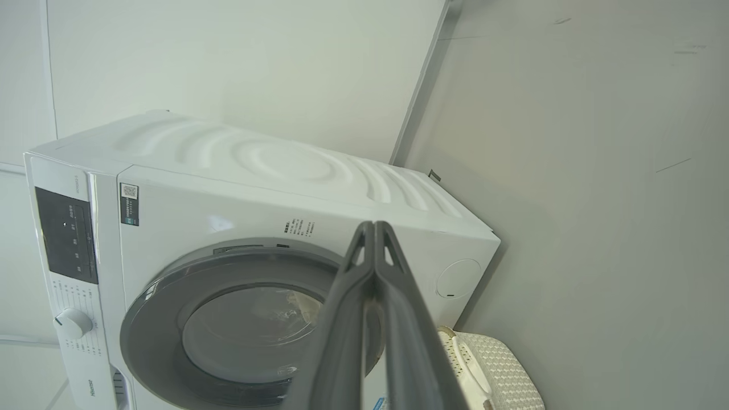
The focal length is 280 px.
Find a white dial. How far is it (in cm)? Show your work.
Location: (71, 323)
Edges: (61, 311), (82, 336)
Size in the image = √((82 − 61)² + (336 − 311)²) = 33 px
Real size ≈ 6.0 cm
Distance from the camera = focal length × real size / size in the image = 280 × 6.0 / 33 = 50.9 cm
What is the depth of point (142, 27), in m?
0.79
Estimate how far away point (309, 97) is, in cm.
96.8
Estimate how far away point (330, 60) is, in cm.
92.8
